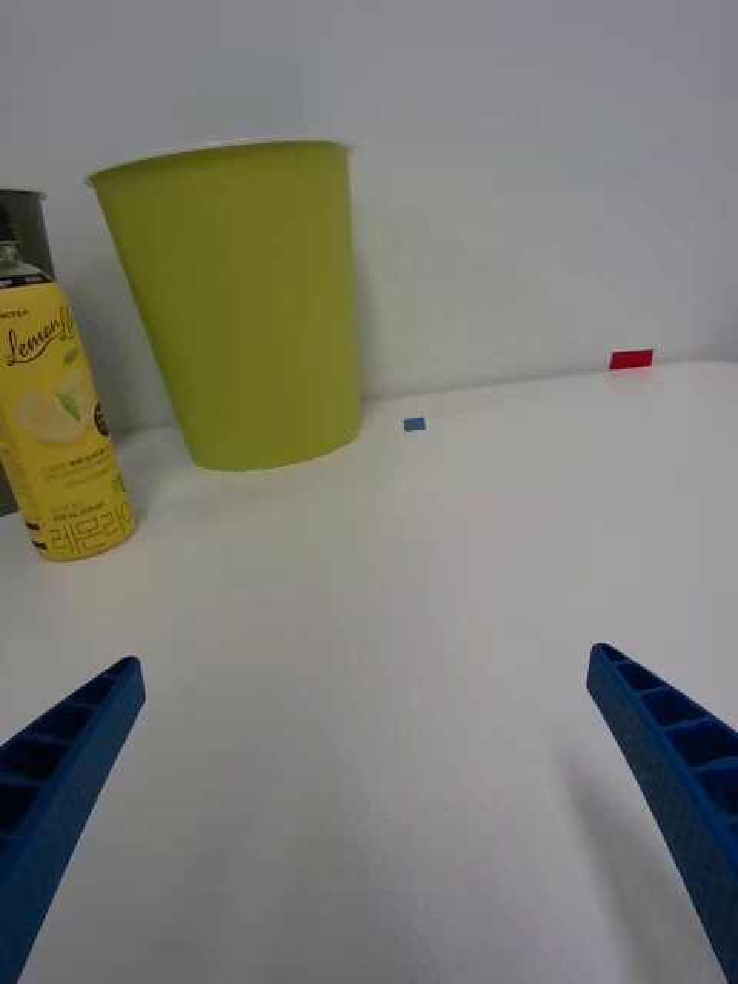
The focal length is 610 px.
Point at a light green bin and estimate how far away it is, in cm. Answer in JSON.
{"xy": [245, 288], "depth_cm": 42.5}
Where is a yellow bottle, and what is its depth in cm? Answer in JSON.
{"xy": [57, 452], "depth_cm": 35.0}
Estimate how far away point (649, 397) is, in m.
0.540
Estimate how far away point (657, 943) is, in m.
0.145
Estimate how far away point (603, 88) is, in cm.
53.5
